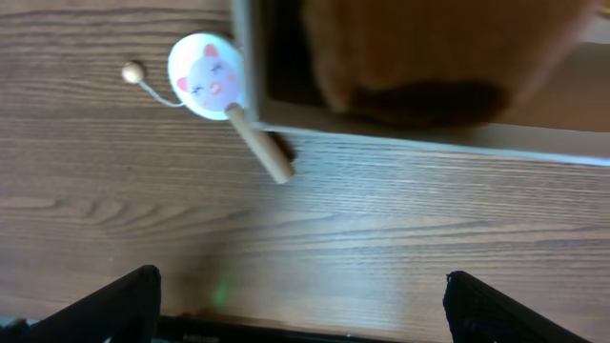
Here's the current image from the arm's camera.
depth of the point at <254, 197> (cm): 24.2
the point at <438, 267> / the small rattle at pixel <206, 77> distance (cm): 23.5
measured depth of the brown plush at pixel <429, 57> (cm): 6.0
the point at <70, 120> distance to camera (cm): 21.9
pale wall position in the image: No pale wall in view.
